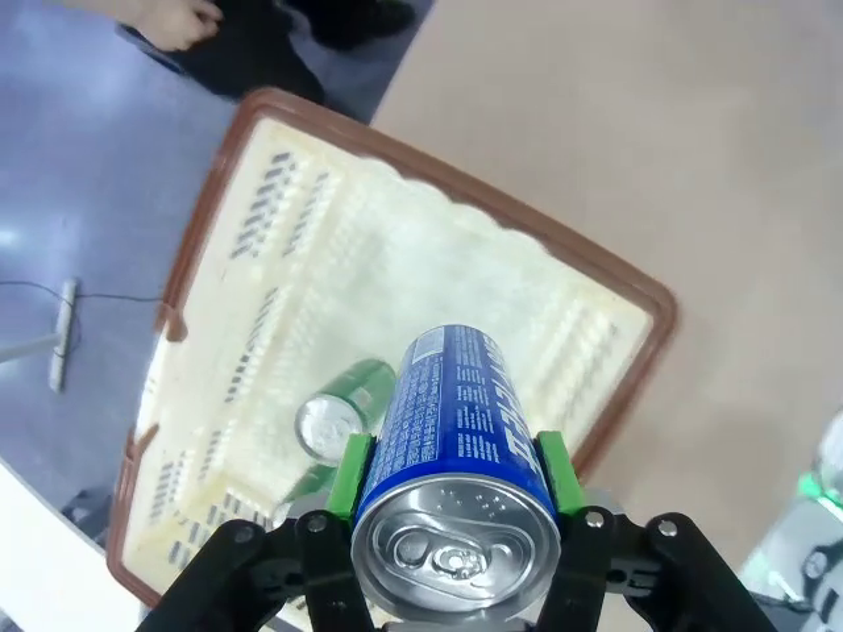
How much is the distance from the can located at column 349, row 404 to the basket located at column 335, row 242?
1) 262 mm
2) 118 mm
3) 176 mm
3
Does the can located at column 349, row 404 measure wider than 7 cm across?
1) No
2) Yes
1
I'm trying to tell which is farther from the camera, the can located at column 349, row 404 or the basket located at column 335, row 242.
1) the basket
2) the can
1
